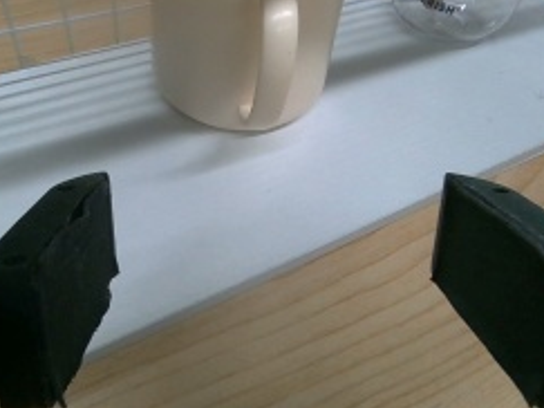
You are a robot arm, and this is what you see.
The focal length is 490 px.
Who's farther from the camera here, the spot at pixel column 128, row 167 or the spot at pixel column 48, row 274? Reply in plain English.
The spot at pixel column 128, row 167 is farther.

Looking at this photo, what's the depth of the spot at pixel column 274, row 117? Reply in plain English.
Somewhere near 17.6 centimeters.

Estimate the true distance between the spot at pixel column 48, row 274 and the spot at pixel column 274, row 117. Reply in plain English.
Just about 12.0 centimeters.

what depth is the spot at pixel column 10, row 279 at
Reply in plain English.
Approximately 6.5 centimeters.

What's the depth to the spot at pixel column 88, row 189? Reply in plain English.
Somewhere near 8.9 centimeters.

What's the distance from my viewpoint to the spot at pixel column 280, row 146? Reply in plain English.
I'd estimate 22.2 centimeters.

